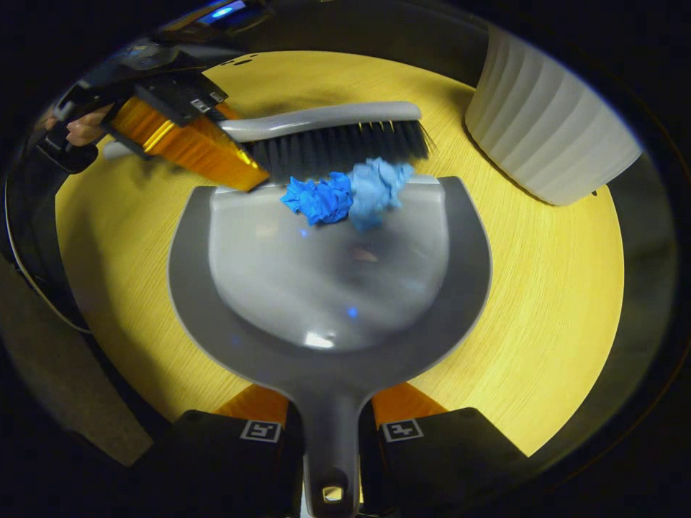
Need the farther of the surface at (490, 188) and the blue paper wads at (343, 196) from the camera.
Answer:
The surface at (490, 188).
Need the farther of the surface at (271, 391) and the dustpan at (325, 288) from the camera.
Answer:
The dustpan at (325, 288).
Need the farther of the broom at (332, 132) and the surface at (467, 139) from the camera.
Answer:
The surface at (467, 139).
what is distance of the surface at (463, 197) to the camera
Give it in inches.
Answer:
6.5 in.
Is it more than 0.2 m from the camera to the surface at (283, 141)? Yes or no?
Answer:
No.
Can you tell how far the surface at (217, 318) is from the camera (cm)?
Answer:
13.6 cm.
